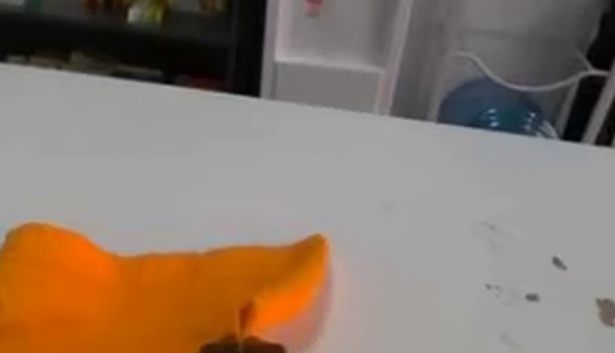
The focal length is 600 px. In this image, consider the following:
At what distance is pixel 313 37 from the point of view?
1.37 metres

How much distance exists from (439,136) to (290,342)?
16.7cm

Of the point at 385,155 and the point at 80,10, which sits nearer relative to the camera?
the point at 385,155

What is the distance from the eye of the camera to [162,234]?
250 millimetres

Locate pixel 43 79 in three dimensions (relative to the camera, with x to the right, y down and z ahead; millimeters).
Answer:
(-161, -59, 351)

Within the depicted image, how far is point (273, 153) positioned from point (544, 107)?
4.511 feet

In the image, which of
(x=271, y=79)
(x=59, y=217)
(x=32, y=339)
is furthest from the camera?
(x=271, y=79)

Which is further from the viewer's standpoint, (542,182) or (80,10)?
(80,10)

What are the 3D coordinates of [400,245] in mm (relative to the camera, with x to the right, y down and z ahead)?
(38, 30, 263)

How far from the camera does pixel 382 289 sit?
0.24 meters

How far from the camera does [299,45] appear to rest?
4.513 ft

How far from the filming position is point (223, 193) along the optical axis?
0.28 metres

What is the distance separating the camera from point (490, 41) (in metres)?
1.63

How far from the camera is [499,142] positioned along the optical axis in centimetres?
34.4

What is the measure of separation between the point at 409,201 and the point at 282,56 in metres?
1.14

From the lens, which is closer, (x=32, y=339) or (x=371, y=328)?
(x=32, y=339)

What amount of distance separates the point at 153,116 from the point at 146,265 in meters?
0.12

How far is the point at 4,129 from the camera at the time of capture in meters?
0.30

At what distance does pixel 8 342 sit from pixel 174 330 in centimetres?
6.6

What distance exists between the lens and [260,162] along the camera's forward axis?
303 millimetres

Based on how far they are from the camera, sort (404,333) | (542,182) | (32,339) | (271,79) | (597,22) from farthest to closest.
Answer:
(597,22) > (271,79) > (542,182) > (404,333) > (32,339)

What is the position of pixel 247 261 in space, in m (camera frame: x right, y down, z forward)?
(-0.024, 0.034, 0.239)

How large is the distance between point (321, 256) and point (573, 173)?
0.15 metres
